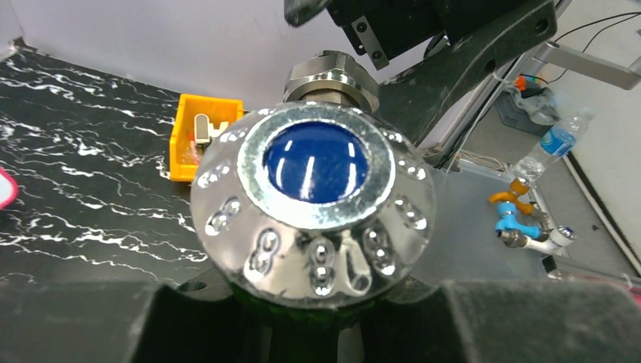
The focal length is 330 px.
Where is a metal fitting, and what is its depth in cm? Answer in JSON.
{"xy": [328, 79], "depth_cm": 12.2}
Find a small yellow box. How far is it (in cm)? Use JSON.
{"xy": [223, 110], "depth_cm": 65.7}
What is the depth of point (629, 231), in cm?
201.5
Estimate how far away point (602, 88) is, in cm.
238.6
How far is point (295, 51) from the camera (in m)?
0.695
